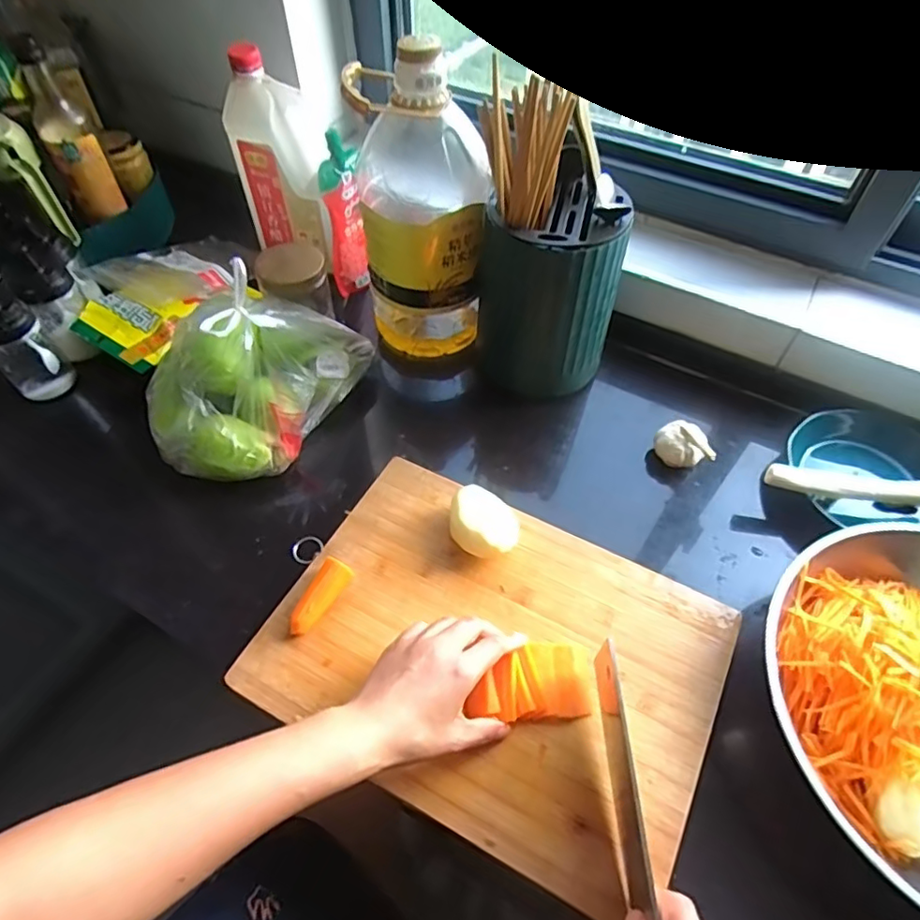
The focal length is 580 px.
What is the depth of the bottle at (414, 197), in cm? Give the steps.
Endpoints: (402, 36), (449, 356)
Actual size ~ 36.0 cm
Apparent size = sqrt((449 - 402)**2 + (356 - 36)**2) = 323 px
Depth = focal length * actual size / apparent size = 580 * 36.0 / 323 = 64.6 cm
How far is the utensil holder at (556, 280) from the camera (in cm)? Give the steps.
Endpoints: (571, 130), (512, 393)
Actual size ~ 29.9 cm
Apparent size = sqrt((571 - 512)**2 + (393 - 130)**2) = 270 px
Depth = focal length * actual size / apparent size = 580 * 29.9 / 270 = 64.2 cm
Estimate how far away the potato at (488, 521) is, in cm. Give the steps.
Endpoints: (483, 487), (483, 559)
Actual size ~ 6.9 cm
Apparent size = 559 - 487 = 72 px
Depth = focal length * actual size / apparent size = 580 * 6.9 / 72 = 55.6 cm
